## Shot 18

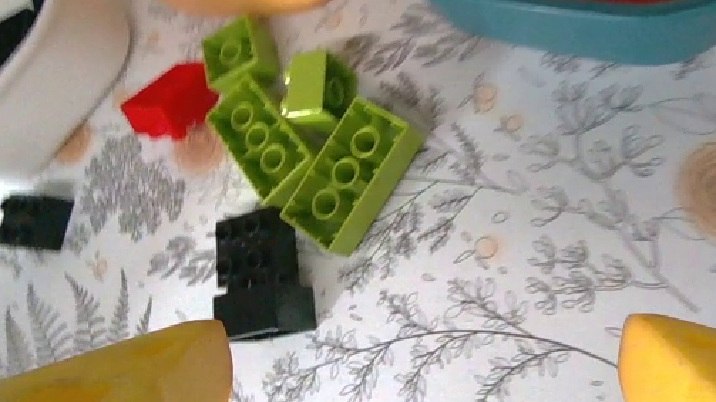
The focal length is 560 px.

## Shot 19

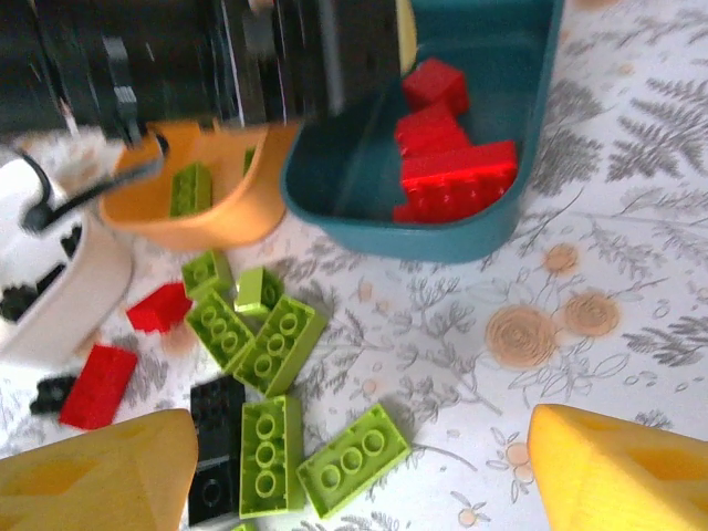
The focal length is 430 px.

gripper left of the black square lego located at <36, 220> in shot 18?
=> no
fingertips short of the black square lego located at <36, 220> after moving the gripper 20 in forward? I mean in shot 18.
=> no
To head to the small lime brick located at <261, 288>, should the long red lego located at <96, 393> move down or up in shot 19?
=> up
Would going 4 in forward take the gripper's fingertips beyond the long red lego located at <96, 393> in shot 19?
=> no
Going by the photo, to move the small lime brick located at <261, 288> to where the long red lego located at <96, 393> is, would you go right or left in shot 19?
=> left
